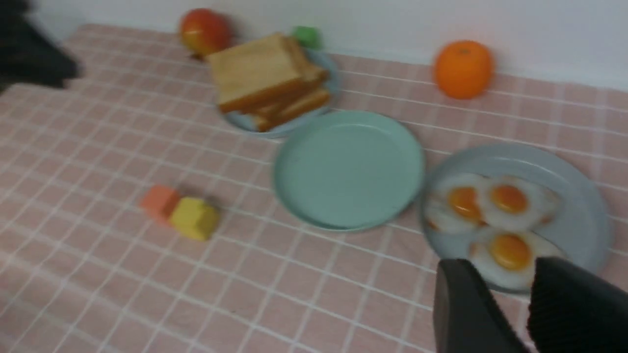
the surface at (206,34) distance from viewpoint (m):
0.722
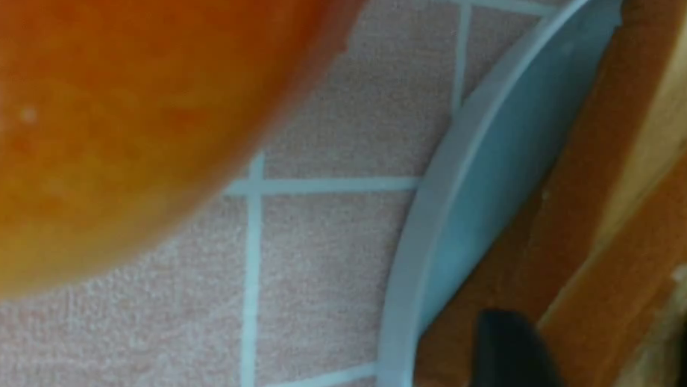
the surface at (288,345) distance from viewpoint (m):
0.140
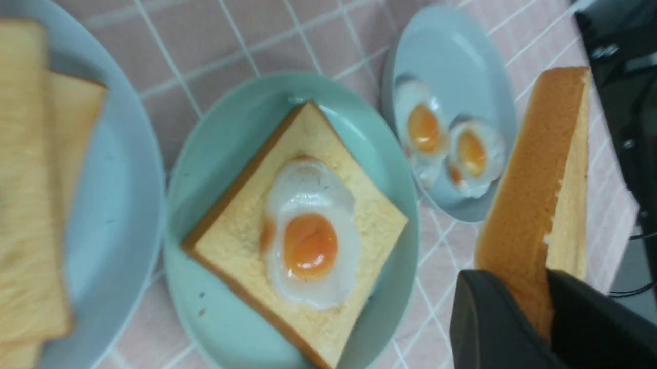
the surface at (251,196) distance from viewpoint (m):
0.248
